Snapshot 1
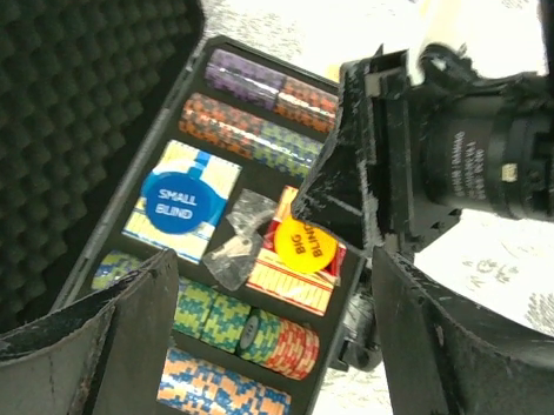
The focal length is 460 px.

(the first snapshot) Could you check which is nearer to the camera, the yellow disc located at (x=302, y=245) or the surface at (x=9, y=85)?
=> The surface at (x=9, y=85)
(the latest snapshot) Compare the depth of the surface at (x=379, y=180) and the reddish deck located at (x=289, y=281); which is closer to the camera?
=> The surface at (x=379, y=180)
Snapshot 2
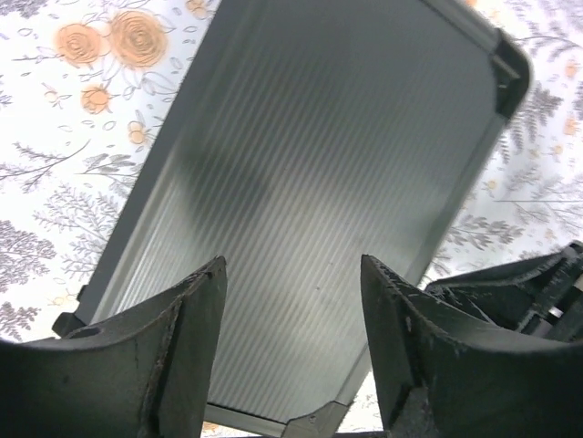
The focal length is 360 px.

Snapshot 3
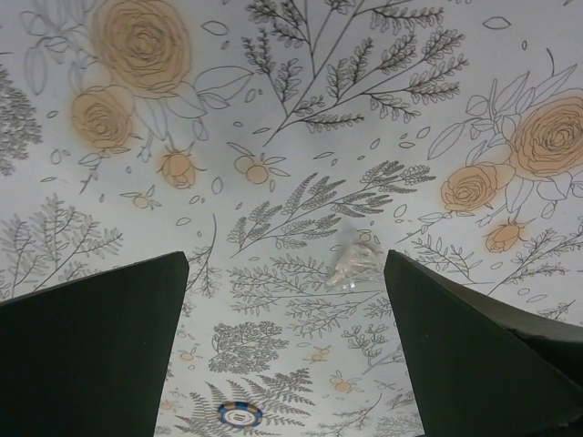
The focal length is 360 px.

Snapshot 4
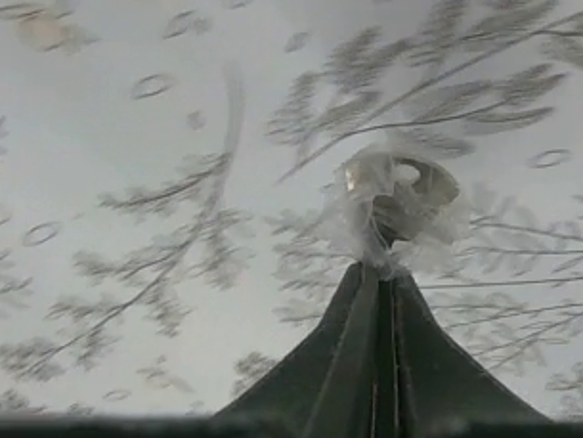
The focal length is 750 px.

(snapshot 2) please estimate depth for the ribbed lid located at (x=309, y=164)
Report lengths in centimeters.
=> 22.0 centimeters
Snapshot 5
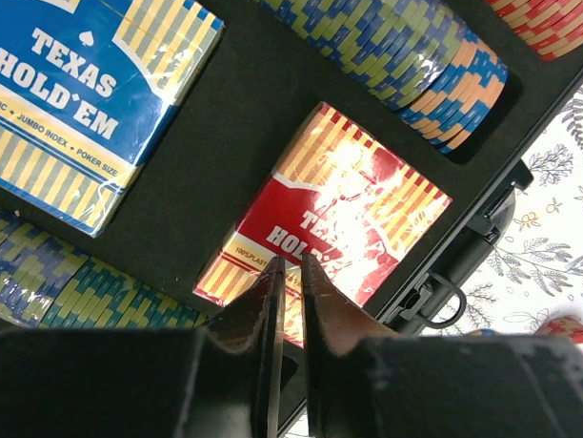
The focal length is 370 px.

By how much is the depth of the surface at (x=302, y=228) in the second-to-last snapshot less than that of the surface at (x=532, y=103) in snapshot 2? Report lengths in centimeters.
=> 18.6 centimeters
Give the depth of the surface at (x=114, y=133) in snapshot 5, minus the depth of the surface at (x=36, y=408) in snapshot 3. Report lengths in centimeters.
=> 6.5 centimeters
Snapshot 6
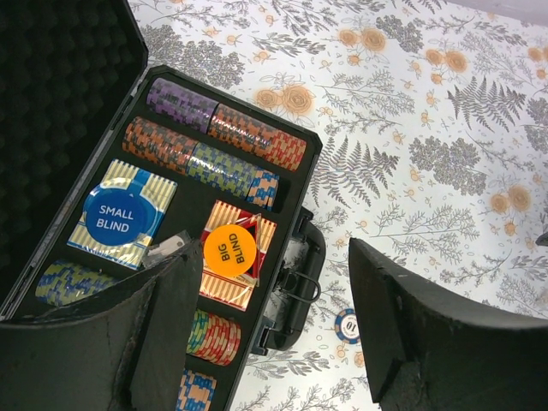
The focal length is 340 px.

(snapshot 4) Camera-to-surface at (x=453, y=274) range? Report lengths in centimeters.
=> 18.0 centimeters
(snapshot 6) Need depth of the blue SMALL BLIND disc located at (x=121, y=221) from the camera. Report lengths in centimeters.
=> 29.7 centimeters
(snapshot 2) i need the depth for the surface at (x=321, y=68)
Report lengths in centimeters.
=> 20.8 centimeters
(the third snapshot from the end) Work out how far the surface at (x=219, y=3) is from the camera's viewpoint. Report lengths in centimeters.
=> 14.5 centimeters
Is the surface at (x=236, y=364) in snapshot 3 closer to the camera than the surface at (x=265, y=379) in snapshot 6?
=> Yes
